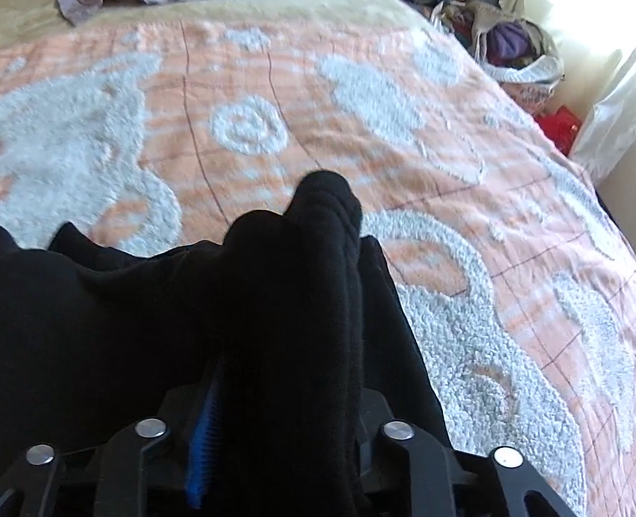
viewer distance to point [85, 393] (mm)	109
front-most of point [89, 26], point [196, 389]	point [196, 389]
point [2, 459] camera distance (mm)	82
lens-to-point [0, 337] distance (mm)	96
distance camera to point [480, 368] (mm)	207
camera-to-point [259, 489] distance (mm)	81
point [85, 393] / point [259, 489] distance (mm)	76
